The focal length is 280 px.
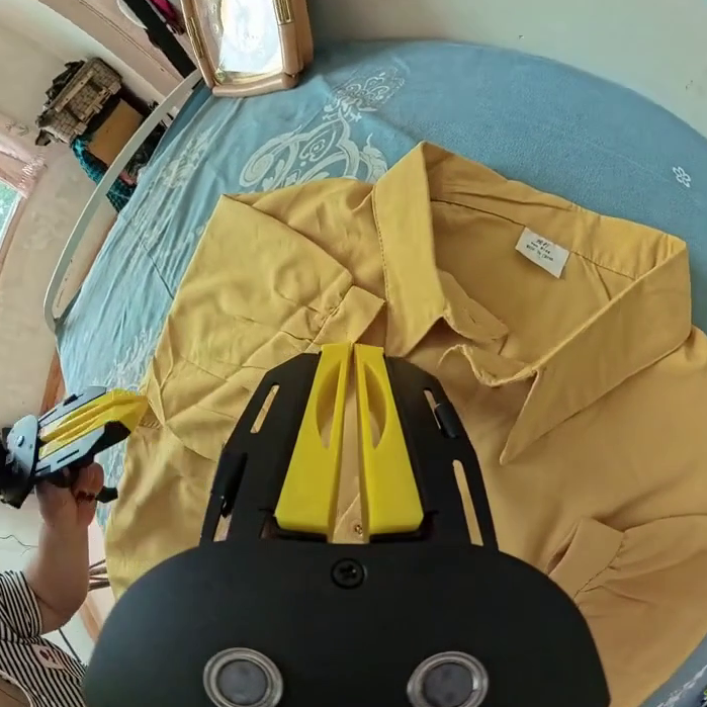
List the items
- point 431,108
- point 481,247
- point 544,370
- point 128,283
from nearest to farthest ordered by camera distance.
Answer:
point 544,370 < point 481,247 < point 431,108 < point 128,283

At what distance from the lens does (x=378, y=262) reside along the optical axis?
0.210 metres

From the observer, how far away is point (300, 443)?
75mm

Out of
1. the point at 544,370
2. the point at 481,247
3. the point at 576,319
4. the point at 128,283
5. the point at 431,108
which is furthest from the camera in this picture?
the point at 128,283

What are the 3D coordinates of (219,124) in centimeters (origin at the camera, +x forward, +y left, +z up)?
(42.6, 26.7, 46.2)

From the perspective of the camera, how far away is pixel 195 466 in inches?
9.56

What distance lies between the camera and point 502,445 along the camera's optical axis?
15.3 cm

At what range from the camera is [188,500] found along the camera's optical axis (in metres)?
0.241

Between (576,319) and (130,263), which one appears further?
(130,263)

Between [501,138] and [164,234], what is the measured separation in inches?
19.51

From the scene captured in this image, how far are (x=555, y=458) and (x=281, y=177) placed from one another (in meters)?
0.381

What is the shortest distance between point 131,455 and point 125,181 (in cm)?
215.1

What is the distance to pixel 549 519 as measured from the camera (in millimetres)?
131

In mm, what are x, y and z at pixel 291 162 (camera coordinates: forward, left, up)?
(301, 75, 236)

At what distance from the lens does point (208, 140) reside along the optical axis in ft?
1.395

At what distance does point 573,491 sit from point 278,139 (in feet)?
1.622

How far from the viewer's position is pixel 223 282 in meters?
0.281

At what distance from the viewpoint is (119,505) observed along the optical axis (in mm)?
270

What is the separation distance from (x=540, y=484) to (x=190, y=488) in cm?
30.3

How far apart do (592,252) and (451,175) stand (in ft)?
0.402

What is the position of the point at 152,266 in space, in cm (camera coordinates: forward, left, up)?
(38.5, 33.0, 14.4)

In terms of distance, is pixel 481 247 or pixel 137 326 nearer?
pixel 481 247

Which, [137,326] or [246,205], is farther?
[137,326]
